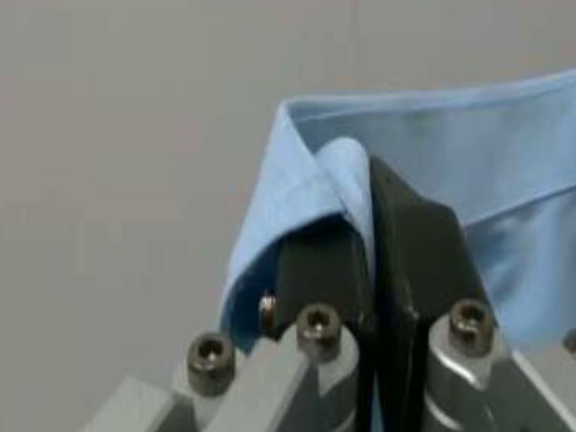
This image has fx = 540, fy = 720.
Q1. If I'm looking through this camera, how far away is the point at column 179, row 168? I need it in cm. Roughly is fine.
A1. Roughly 30 cm.

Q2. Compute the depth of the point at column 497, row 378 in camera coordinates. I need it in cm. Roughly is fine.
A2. Roughly 8 cm.

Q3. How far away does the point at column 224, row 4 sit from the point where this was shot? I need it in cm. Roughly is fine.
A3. Roughly 33 cm.

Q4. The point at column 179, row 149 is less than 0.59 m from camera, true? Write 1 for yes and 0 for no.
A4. 1

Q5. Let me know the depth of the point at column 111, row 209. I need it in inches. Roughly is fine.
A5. Roughly 12 in.

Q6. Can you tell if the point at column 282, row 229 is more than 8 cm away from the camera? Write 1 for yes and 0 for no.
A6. 1

